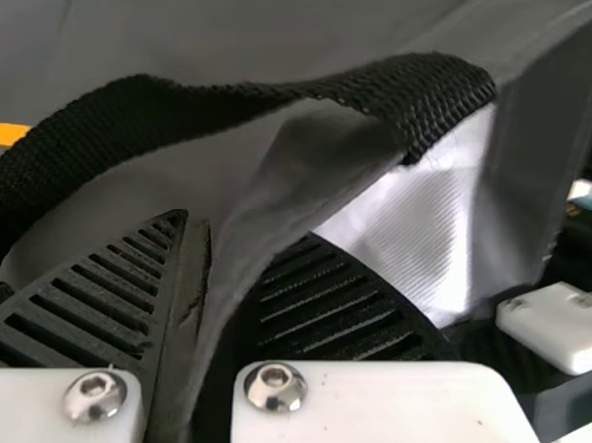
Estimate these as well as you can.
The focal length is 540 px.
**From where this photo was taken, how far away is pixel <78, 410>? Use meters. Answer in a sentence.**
From the viewpoint of this photo, pixel <78, 410> is 0.067 m away.

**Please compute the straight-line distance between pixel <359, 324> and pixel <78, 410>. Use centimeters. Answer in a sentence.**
Measured in 3D, the distance from pixel <359, 324> to pixel <78, 410> is 4.6 cm.

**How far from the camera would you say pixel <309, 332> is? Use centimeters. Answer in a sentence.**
Looking through the camera, pixel <309, 332> is about 9.1 cm away.

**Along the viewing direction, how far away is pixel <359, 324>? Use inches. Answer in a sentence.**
Measured from the camera, pixel <359, 324> is 3.6 in away.

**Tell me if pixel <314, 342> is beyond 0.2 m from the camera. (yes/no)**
No

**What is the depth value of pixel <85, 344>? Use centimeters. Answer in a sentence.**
In this image, the depth of pixel <85, 344> is roughly 8.3 cm.

